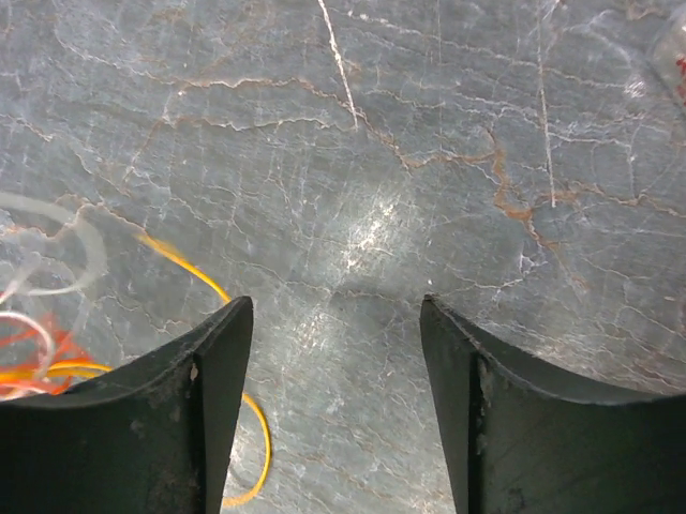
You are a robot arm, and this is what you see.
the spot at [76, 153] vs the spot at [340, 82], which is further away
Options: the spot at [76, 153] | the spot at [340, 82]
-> the spot at [76, 153]
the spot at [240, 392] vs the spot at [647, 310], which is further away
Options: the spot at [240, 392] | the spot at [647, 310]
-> the spot at [647, 310]
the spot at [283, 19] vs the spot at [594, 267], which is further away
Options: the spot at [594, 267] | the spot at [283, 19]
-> the spot at [283, 19]
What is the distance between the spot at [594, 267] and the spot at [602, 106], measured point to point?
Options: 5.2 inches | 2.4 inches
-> 2.4 inches
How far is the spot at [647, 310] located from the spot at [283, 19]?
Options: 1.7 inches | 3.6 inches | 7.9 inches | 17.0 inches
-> 7.9 inches
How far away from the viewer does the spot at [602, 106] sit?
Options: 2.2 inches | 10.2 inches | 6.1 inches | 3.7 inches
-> 6.1 inches
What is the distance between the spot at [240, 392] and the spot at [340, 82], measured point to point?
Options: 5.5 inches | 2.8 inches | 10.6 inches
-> 5.5 inches
